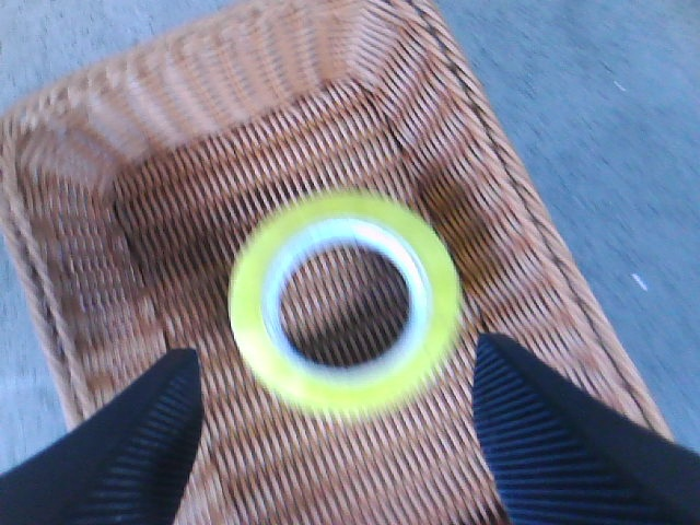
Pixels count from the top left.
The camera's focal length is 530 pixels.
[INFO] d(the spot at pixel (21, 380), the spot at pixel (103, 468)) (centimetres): 30.1
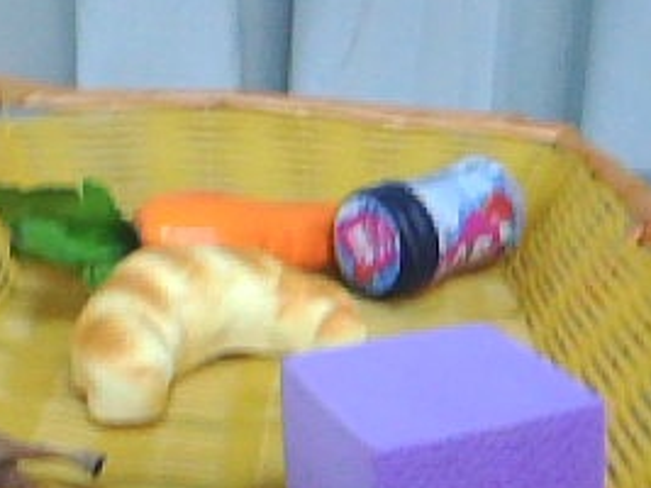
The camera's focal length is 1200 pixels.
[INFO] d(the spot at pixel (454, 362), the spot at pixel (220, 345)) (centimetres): 15.2
